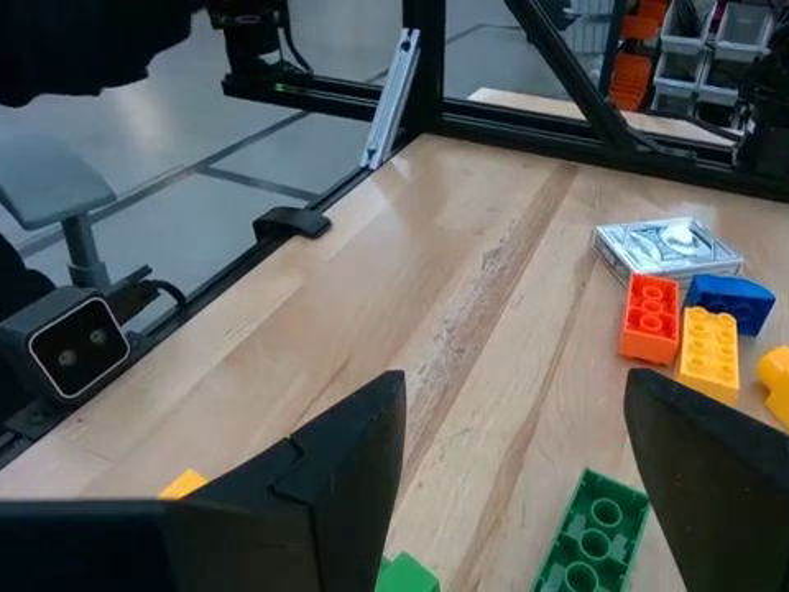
To center the green brick @ <589, 559> on the gripper's axis, what sideways and vertical motion is required? Give it in centimetres. Round it. Number only. Count left and up as positive.
Answer:
-4, -12
How much approach distance remains between the fingertips and the green brick @ <589, 559>? Give it in centimetres. Round it. Number only.
Answer:
7
